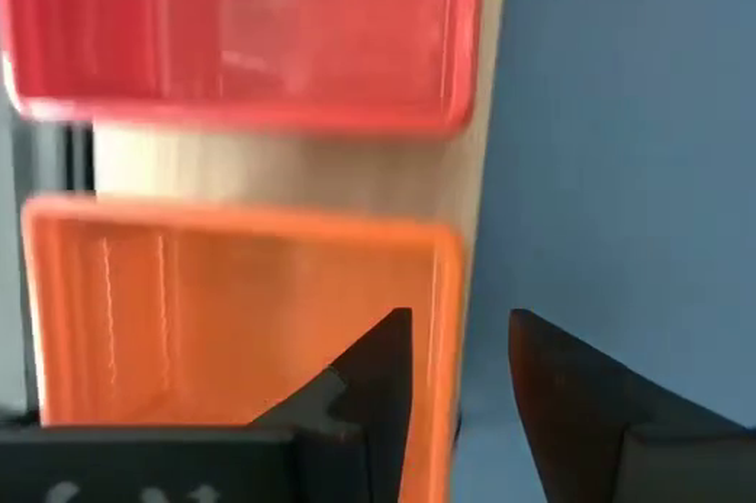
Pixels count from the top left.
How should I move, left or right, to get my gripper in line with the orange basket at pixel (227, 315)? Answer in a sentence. The orange basket at pixel (227, 315) lies to the gripper's left.
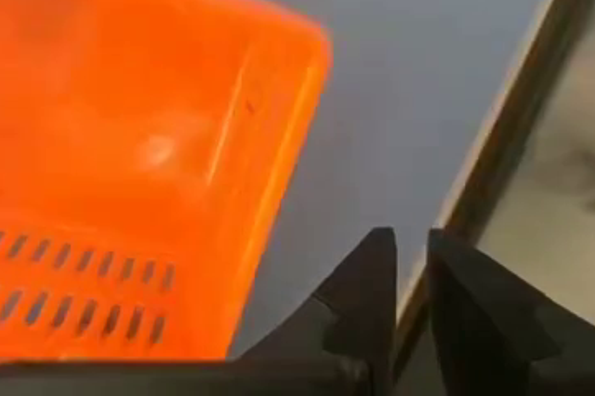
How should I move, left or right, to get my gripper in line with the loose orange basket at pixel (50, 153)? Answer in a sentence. The loose orange basket at pixel (50, 153) lies to the gripper's left.
